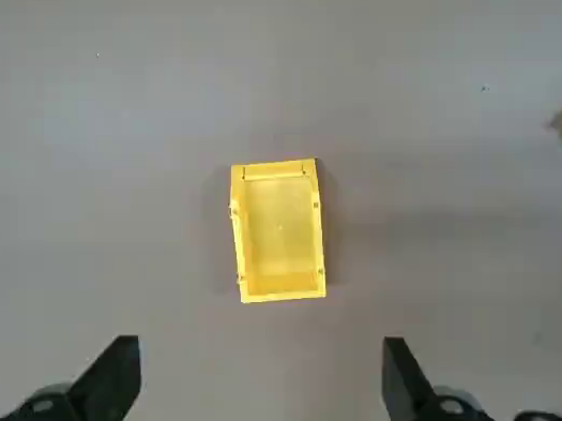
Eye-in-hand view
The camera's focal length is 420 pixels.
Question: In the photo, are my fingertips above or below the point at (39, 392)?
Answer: above

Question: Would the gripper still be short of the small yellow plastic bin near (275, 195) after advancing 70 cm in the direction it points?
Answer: no

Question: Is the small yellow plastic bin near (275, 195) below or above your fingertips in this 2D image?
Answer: above

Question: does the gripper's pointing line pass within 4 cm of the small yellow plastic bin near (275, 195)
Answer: yes

